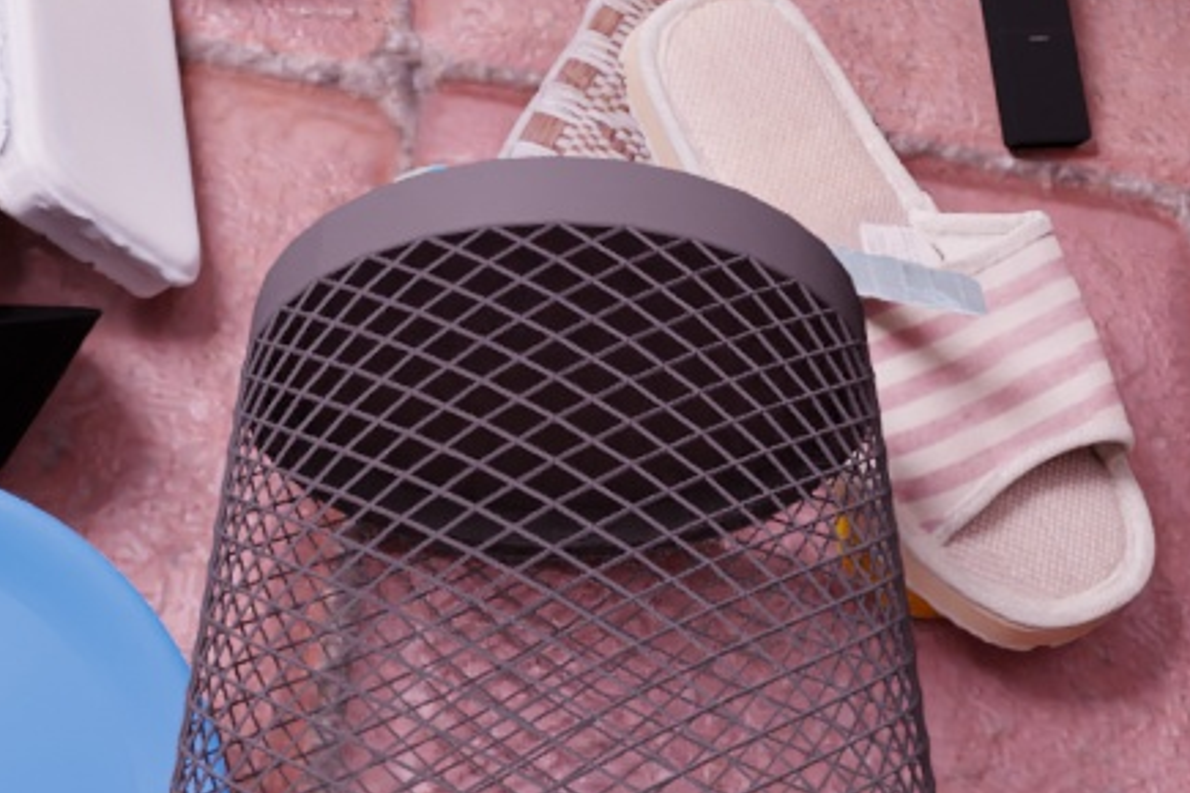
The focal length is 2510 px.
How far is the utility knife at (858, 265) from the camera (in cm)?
82.9
